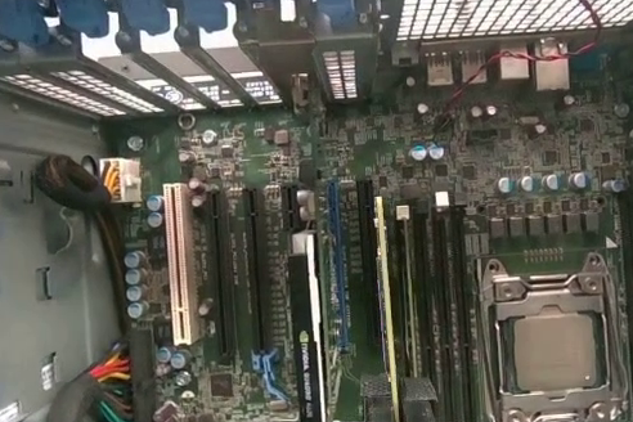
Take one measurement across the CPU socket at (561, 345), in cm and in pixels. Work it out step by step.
Physical size ≈ 7.5 cm
Edges: (483, 350), (619, 342)
Size in the image = √((619 − 483)² + (350 − 342)²) = 136 px
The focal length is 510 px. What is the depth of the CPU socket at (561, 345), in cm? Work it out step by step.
Distance from the camera = focal length × physical size ÷ size in the image = 510 × 7.5 ÷ 136 = 28.1 cm
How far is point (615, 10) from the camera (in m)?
0.226
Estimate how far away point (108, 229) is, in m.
0.272
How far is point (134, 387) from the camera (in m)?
0.258
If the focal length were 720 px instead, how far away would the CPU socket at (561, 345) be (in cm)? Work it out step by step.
Distance from the camera = focal length × physical size ÷ size in the image = 720 × 7.5 ÷ 136 = 39.7 cm
